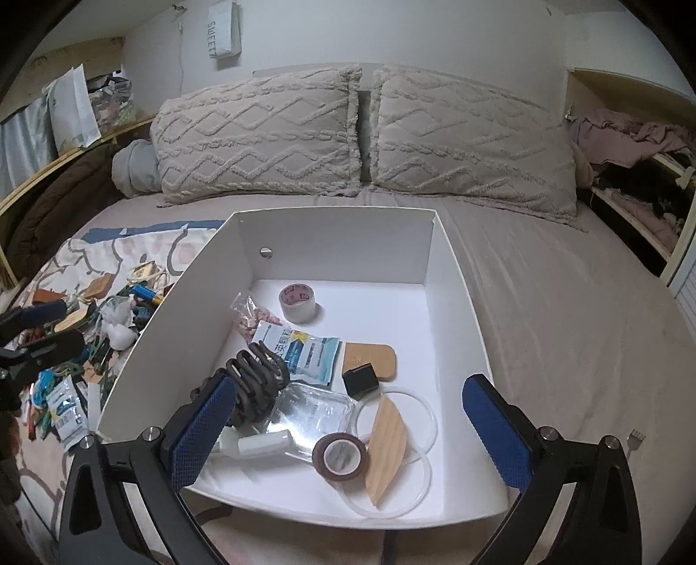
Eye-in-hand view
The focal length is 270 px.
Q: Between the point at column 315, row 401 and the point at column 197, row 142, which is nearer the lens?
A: The point at column 315, row 401
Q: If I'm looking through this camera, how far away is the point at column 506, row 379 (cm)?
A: 27.1 cm
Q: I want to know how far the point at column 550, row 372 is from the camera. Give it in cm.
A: 26.9 cm
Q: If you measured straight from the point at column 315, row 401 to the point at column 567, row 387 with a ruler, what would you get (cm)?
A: 31.5 cm
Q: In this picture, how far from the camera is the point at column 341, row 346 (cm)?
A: 30.2 cm
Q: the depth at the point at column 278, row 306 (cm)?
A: 35.2 cm
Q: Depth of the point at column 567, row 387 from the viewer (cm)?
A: 24.8 cm
